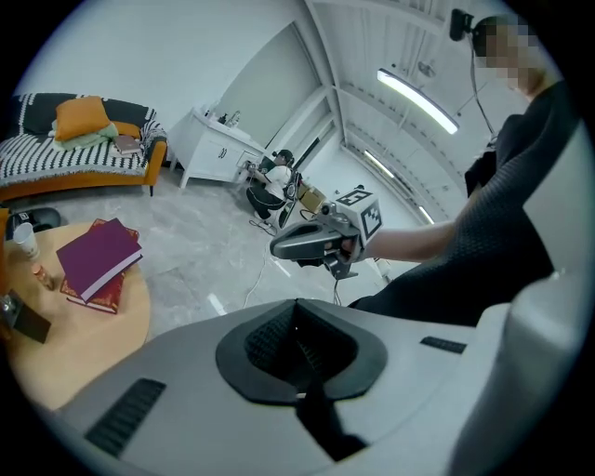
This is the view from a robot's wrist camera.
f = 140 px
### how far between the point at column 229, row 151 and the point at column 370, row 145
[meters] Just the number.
3.78

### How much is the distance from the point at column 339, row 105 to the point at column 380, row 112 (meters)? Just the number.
1.23

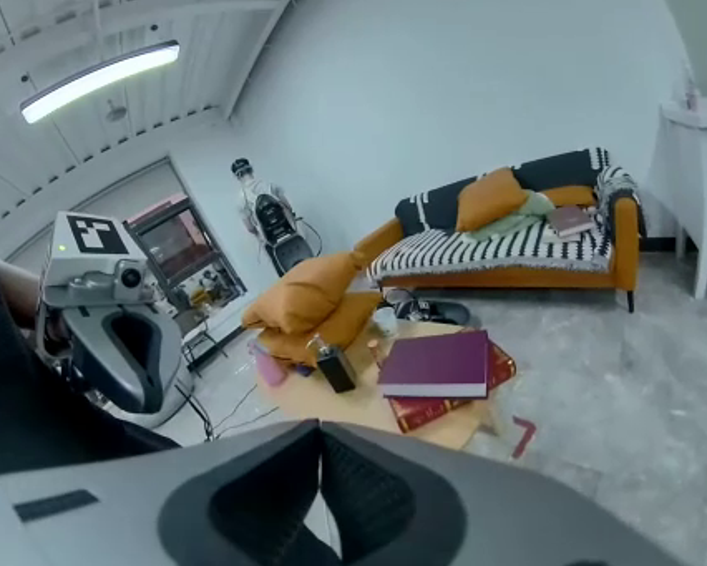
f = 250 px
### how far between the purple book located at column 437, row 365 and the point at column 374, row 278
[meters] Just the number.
1.44

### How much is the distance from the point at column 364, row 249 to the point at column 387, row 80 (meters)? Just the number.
1.34

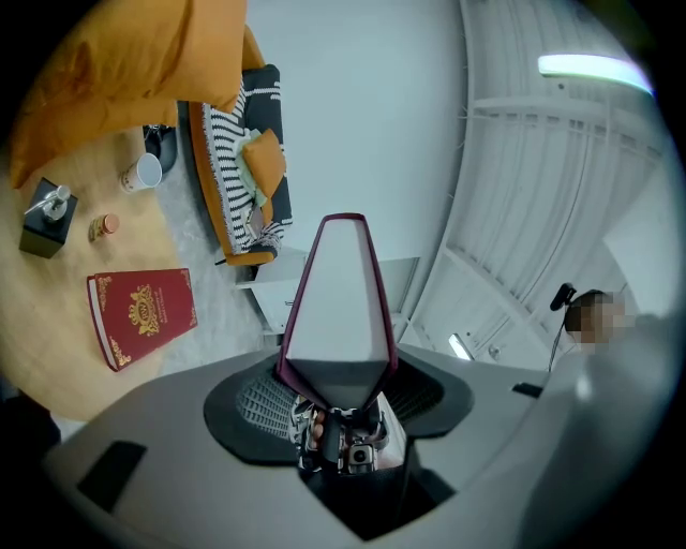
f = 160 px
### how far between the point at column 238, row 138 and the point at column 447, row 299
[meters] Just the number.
3.22

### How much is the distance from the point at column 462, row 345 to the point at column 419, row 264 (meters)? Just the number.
1.41

